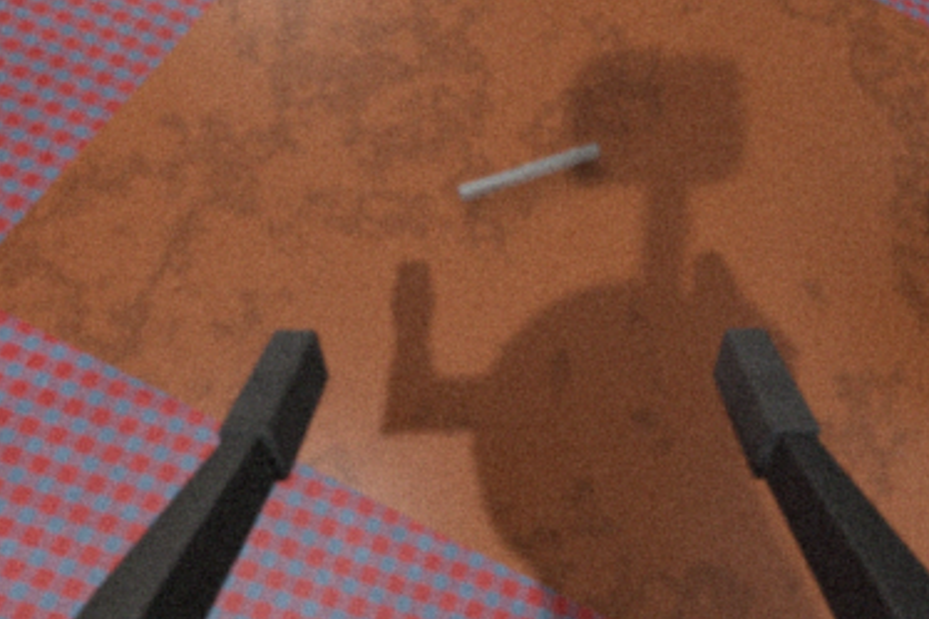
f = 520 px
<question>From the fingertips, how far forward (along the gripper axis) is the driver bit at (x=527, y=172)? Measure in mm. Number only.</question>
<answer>99</answer>
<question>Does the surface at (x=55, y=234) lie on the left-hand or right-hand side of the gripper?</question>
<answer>left</answer>
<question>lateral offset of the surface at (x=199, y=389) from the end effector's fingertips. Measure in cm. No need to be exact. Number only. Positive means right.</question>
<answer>-11</answer>
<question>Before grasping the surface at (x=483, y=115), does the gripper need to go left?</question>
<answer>Yes</answer>
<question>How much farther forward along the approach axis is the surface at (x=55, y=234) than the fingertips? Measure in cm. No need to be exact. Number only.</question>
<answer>6</answer>
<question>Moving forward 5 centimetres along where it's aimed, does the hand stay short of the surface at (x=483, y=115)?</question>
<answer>Yes</answer>
